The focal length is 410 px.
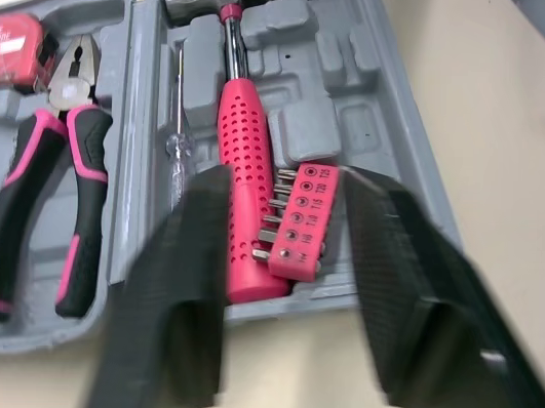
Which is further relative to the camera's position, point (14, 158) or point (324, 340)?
point (14, 158)

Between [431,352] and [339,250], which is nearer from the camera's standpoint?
[431,352]

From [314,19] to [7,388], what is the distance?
21.9 cm

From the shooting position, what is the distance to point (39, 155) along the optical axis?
0.186 metres

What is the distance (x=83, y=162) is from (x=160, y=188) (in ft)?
0.124

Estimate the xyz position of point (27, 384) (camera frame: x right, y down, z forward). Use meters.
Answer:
(-0.103, 0.076, 0.165)

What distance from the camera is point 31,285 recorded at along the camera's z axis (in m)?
0.175

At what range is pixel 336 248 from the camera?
6.05 inches

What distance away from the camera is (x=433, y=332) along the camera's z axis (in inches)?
2.48

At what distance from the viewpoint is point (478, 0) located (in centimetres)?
19.6

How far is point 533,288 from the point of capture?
0.451 ft

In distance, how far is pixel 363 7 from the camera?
19.2cm

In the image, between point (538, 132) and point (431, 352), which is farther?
point (538, 132)

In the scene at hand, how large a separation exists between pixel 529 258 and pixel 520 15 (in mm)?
120

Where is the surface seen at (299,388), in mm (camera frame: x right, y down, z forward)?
(9, 64, 140)

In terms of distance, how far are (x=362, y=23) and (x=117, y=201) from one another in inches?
5.54

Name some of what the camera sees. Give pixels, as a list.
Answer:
- thin clear-handled tester screwdriver [178, 147]

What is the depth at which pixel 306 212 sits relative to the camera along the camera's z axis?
150 mm
